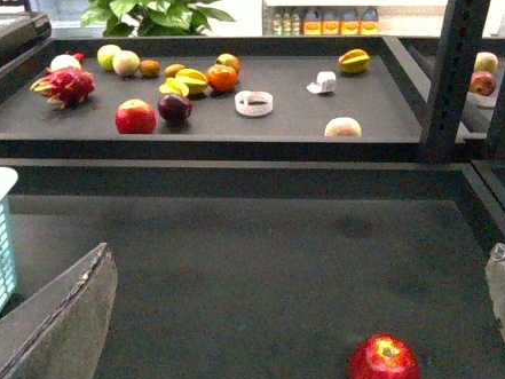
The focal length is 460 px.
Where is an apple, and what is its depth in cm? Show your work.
Position in the image: (385, 371)
Edges: (348, 373), (419, 373)
Span in the image = 419 - 348 = 71 px
Actual span: about 7.7 cm
Distance from the camera = focal length * actual span / span in the image = 460 * 7.7 / 71 = 49.9 cm
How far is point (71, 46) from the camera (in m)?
1.583
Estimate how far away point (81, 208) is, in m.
0.840
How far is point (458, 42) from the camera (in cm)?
75.2
